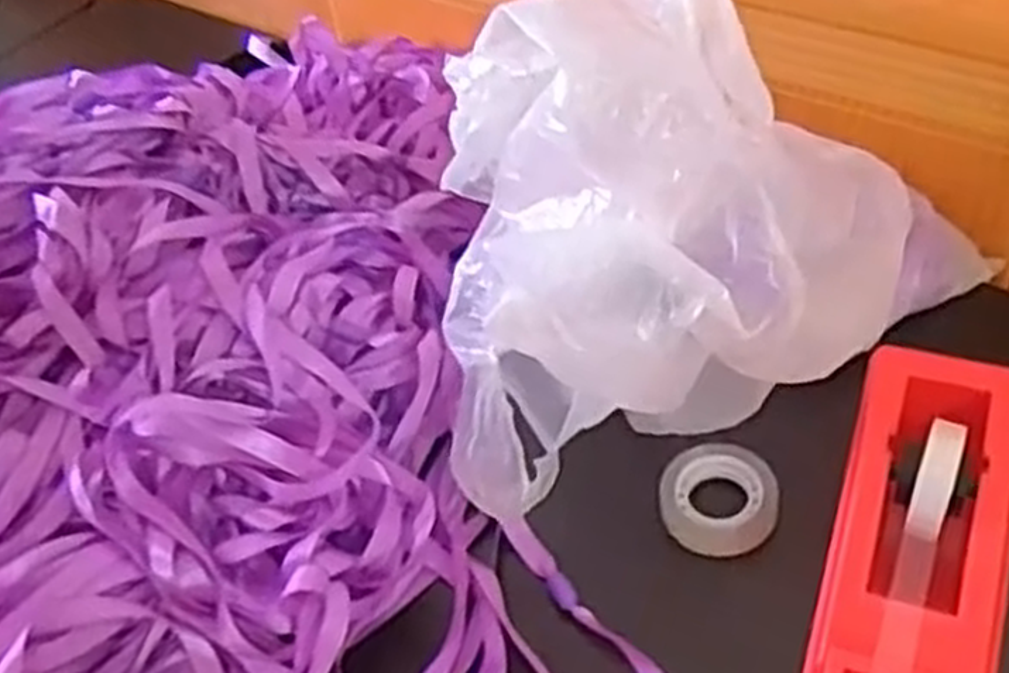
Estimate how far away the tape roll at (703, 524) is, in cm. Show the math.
Endpoints: (658, 500), (779, 500)
Real span ~ 5.0 cm
Span in the image = 779 - 658 = 121 px
Focal length ~ 1120 px
Depth = focal length * real span / span in the image = 1120 * 5.0 / 121 = 46.3 cm
